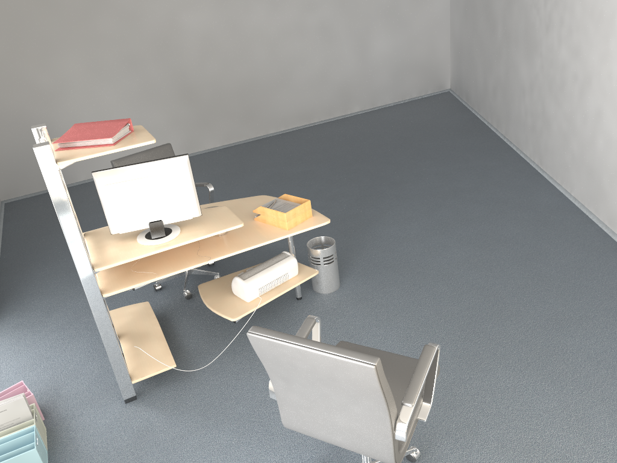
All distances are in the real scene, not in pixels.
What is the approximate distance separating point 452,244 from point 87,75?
4.90 meters

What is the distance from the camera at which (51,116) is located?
654 centimetres

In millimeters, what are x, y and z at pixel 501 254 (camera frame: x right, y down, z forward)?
(1484, 179, 4120)

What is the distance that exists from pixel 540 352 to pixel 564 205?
6.89 feet

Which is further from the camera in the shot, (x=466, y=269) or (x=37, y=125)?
(x=466, y=269)

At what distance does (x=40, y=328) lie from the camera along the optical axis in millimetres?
3964

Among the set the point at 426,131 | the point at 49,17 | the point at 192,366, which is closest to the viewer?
the point at 192,366

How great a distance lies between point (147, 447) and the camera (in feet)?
9.24

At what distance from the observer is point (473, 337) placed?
3292 mm

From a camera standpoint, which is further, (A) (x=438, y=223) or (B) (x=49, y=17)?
(B) (x=49, y=17)

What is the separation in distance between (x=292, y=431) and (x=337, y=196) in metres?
3.12

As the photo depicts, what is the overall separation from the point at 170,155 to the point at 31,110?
3.26 m

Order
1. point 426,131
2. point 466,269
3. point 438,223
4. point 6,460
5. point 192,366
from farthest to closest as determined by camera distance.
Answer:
point 426,131 → point 438,223 → point 466,269 → point 192,366 → point 6,460

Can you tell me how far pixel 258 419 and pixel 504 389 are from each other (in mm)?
1335

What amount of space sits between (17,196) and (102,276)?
14.6 ft

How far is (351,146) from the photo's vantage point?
275 inches

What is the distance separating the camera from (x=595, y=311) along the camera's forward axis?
133 inches

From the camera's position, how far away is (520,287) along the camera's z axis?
146 inches

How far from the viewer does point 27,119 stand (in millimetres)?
6431

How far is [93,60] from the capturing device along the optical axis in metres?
6.53

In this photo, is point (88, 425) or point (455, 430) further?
point (88, 425)

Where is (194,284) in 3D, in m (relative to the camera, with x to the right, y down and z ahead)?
(-0.91, 0.43, 4.27)

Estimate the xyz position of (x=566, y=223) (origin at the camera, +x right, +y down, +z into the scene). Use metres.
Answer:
(2.14, -0.06, 4.43)
